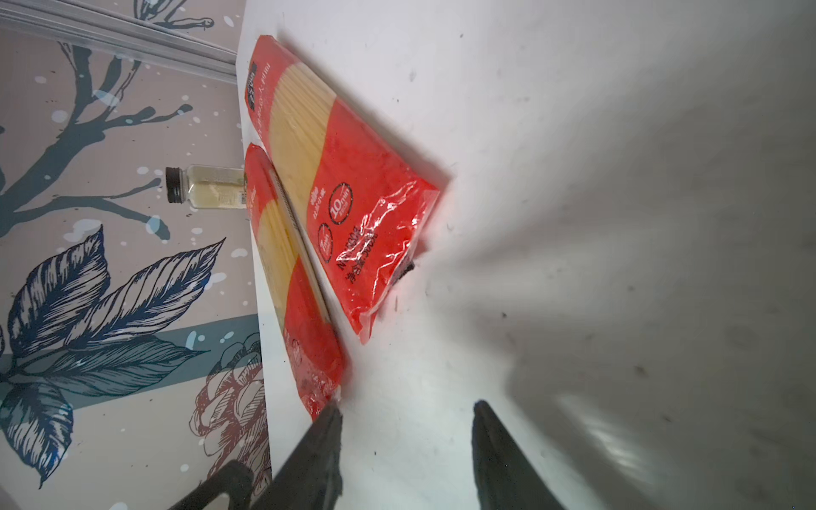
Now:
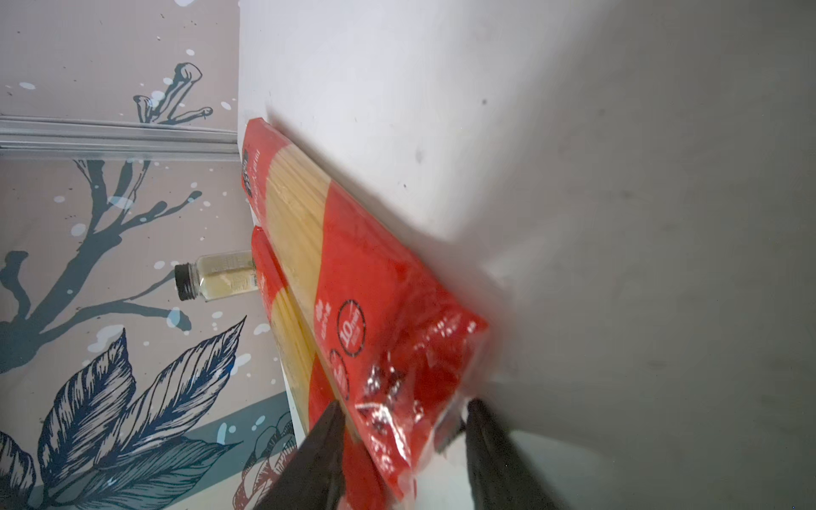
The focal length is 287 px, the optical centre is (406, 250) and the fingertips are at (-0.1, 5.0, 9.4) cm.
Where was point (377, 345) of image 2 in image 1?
[360, 211]
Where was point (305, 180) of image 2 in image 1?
[313, 92]
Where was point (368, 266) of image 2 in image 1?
[360, 156]
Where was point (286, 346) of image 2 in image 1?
[271, 250]
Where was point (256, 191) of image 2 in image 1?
[260, 103]
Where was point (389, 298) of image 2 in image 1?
[374, 178]
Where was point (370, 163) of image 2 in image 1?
[370, 82]
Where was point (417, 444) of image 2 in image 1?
[382, 278]
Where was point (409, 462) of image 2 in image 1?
[372, 298]
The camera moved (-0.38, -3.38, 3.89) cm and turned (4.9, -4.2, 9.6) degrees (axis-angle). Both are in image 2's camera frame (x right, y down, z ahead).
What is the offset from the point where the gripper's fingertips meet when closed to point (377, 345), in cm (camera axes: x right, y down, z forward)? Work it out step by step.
Match in image 1: (360, 211)
Lens distortion: small, but non-square pixels can throw off triangulation
Depth ≈ 10.3 cm
Right of the camera ≈ -1.1 cm
Down from the camera ≈ 3.2 cm
Offset = (right, down, depth) - fingertips = (-1.1, 3.2, 10.3) - (-0.1, 5.0, 9.4) = (-1.0, -1.8, 0.9) cm
Between the fingers? no
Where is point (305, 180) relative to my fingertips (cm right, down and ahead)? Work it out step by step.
Match in image 1: (313, 92)
Lens distortion: small, but non-square pixels can throw off triangulation
Depth ≈ 16.2 cm
Right of the camera ≈ -5.7 cm
Down from the camera ≈ -3.7 cm
Offset = (right, down, depth) - fingertips = (-5.7, -3.7, 16.2) - (-0.1, 5.0, 9.4) = (-5.6, -8.7, 6.8) cm
Between the fingers? no
